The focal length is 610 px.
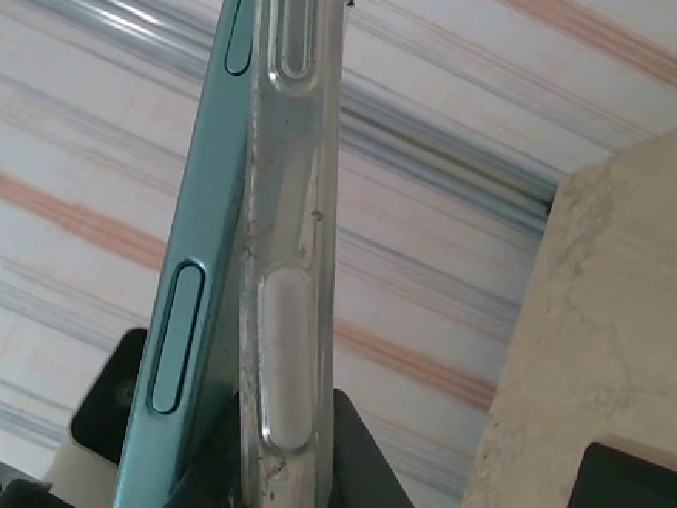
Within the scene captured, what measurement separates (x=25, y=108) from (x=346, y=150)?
1.281 feet

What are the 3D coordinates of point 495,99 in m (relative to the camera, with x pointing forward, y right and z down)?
(0.647, 0.165, -0.163)

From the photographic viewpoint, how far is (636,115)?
23.10 inches

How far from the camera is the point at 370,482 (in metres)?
0.073

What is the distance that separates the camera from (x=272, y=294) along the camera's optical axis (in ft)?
0.233

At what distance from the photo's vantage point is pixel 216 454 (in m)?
0.078

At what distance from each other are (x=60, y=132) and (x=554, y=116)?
55.1cm

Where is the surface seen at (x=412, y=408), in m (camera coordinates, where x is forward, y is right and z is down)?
(0.744, 0.086, 0.182)

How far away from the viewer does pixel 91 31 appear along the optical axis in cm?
70.6

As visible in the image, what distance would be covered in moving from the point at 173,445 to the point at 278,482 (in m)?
0.018

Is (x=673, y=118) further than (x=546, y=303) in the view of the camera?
No

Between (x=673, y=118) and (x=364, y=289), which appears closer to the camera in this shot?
(x=673, y=118)

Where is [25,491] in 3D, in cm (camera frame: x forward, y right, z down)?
(16.0, -8.4, 6.4)

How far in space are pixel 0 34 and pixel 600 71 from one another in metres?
0.658

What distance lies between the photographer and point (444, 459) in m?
0.745

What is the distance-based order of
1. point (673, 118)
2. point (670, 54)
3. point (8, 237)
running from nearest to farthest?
point (670, 54)
point (673, 118)
point (8, 237)

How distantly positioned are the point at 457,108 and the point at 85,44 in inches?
17.79

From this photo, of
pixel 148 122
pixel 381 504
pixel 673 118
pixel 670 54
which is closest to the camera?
pixel 381 504

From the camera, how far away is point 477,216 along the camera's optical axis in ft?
2.607

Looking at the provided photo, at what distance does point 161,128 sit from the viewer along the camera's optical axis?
71.0 cm

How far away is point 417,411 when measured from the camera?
2.444 feet

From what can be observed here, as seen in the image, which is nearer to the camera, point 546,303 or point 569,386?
point 569,386

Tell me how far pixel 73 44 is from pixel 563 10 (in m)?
0.548
